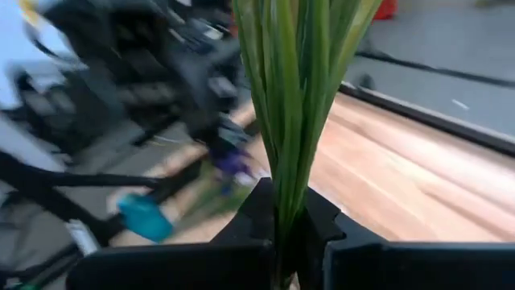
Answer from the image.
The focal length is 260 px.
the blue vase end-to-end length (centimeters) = 13
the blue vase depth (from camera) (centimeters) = 55
